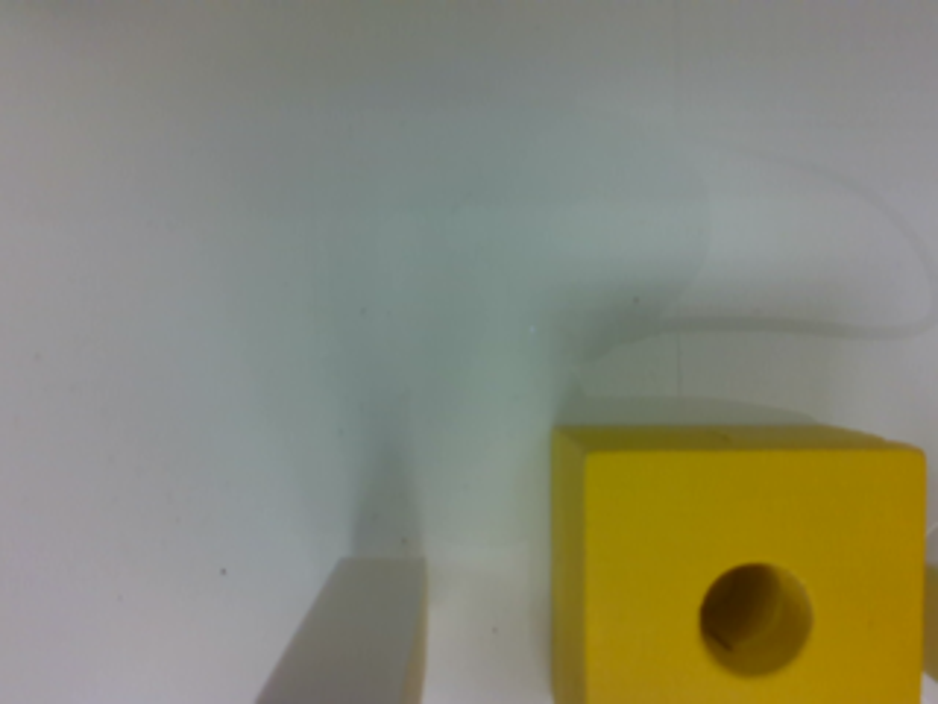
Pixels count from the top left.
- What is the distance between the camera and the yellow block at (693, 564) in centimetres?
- The yellow block at (693, 564) sits about 13.1cm away.
